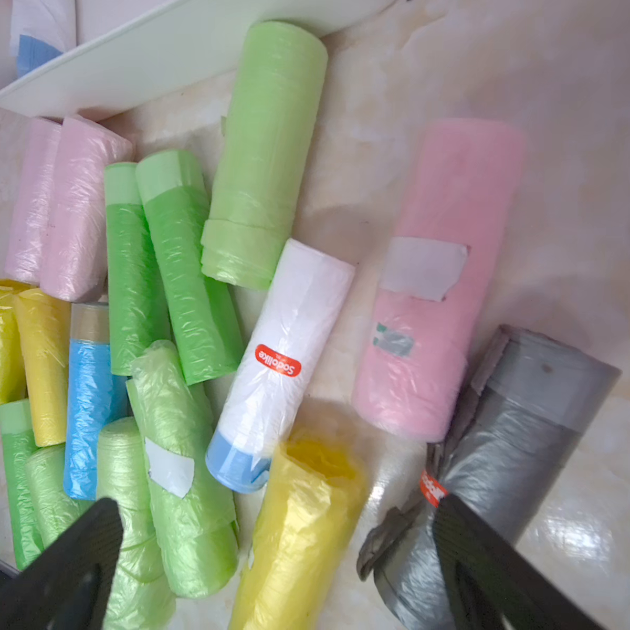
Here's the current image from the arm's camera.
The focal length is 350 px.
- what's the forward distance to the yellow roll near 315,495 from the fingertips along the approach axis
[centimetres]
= 6.6
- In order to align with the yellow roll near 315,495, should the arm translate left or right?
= right
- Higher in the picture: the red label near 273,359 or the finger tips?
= the red label near 273,359
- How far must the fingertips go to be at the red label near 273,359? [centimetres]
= 10.9
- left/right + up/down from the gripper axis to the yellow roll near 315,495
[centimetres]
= 2.3 to the right, 7.5 down
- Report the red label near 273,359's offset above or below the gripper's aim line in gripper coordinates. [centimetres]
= 2.3 down
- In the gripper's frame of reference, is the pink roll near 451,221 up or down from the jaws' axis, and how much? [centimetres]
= 5.5 up
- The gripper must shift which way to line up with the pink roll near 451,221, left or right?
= right
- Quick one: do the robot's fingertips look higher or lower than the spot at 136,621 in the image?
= higher
